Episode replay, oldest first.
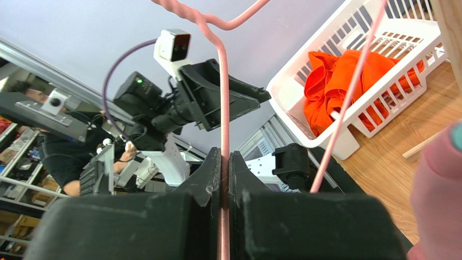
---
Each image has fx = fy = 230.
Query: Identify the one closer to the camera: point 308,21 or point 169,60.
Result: Closer: point 169,60
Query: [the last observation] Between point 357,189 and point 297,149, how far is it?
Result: That's roughly 16.2 cm.
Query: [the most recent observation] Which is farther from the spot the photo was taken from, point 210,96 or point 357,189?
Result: It would be point 357,189.
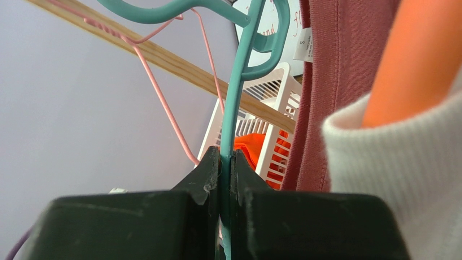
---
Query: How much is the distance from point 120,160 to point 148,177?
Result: Looks like 9.5 cm.
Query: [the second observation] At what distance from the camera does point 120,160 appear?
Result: I'd say 66.4 cm.
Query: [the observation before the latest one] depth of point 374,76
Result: Roughly 49.2 cm.
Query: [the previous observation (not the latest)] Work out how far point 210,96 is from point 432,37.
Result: Estimated: 40.8 cm.
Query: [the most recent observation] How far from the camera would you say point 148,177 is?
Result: Maybe 70.8 cm.
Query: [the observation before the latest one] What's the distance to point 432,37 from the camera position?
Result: Around 40.6 cm.
